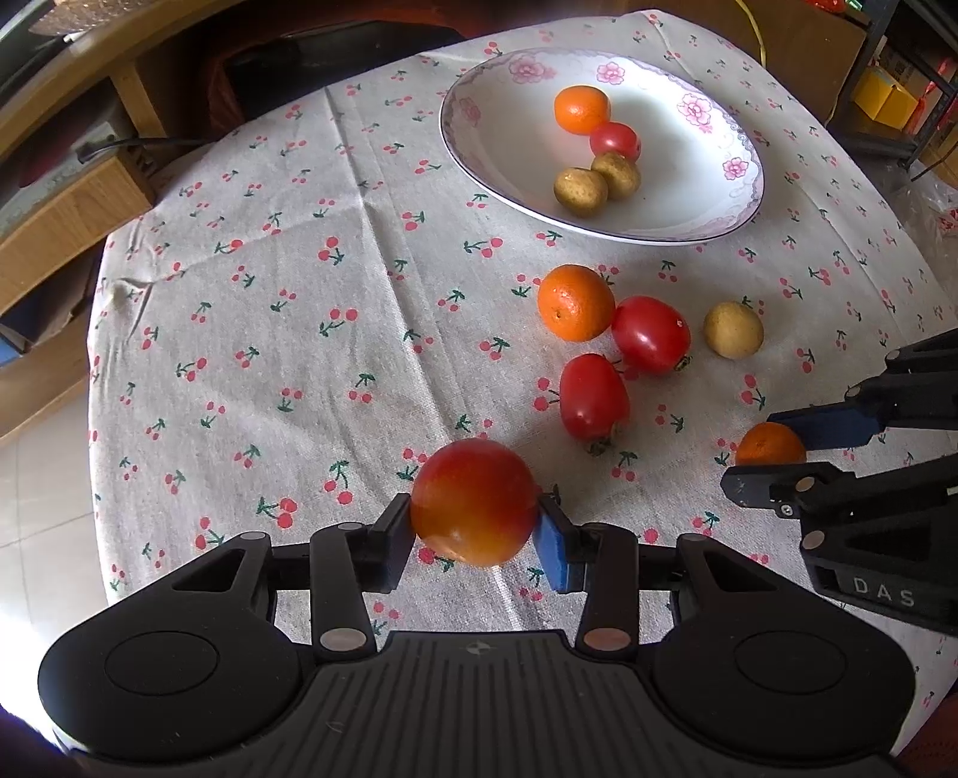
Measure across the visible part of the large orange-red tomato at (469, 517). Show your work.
Real span ≈ 3.9 cm
Opposite edges: (457, 559), (493, 441)
Span in pixels = √((493 - 457)² + (559 - 441)²) = 123 px
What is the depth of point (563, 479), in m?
0.175
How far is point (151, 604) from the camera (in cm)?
5.7
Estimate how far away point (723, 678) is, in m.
0.047
